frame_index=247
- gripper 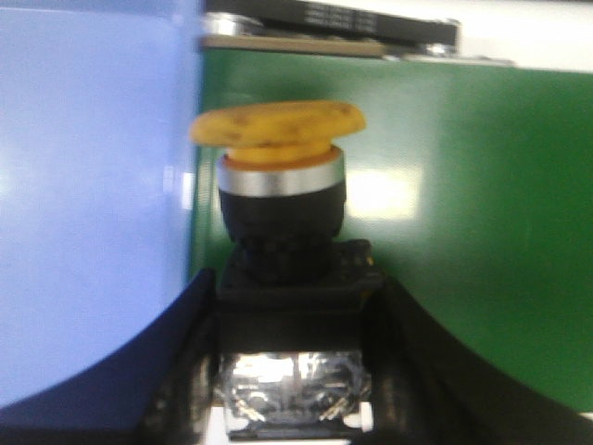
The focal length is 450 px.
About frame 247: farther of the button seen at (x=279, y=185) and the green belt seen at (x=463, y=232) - The green belt
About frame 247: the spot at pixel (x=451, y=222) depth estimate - 200 millimeters
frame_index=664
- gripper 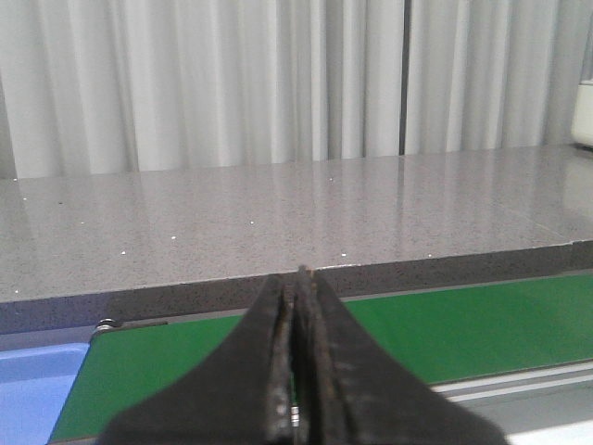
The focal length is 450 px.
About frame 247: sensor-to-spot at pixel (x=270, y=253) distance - 101 millimeters
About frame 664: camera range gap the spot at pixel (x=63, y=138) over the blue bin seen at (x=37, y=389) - 590 millimeters
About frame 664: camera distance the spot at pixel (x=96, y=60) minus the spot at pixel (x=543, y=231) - 392 millimeters
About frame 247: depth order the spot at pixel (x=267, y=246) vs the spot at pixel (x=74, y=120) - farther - The spot at pixel (x=74, y=120)
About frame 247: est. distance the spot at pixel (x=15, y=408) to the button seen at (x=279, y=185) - 57 millimeters
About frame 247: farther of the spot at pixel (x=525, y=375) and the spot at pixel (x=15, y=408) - The spot at pixel (x=525, y=375)
